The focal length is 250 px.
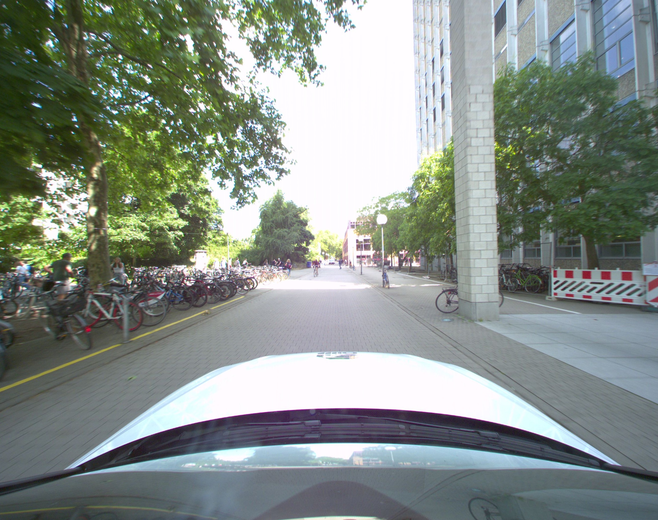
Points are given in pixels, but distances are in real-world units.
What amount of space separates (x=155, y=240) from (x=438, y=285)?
21.4m

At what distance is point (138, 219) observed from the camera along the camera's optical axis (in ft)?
63.6

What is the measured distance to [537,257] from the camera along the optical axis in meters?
18.0

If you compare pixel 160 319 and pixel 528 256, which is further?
pixel 528 256

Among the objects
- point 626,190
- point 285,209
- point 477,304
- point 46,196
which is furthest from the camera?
point 285,209

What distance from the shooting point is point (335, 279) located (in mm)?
20650

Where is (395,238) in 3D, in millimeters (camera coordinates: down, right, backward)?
(-2158, 6843, -27299)

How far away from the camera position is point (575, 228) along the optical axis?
6541 millimetres

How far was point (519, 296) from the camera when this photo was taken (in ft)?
30.8

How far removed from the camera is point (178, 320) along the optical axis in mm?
6441

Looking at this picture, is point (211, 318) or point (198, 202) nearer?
point (211, 318)

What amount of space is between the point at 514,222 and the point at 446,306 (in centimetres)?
372

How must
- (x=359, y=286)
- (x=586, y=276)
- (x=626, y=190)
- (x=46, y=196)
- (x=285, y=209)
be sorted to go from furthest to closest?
(x=285, y=209) > (x=359, y=286) > (x=586, y=276) > (x=626, y=190) > (x=46, y=196)

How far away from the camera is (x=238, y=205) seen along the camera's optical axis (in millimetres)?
9814

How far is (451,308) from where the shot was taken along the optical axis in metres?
7.19

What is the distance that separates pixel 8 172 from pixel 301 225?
149 ft

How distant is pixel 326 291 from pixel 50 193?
1011 centimetres

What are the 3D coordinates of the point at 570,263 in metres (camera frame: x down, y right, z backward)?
(0.31, 14.89, -15.51)

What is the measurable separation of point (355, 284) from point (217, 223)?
32.0 meters

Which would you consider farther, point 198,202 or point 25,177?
point 198,202

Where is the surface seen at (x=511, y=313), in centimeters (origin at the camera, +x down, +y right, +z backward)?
(141, 465, -644)

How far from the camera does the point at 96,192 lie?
282 inches

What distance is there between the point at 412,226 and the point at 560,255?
36.0 feet
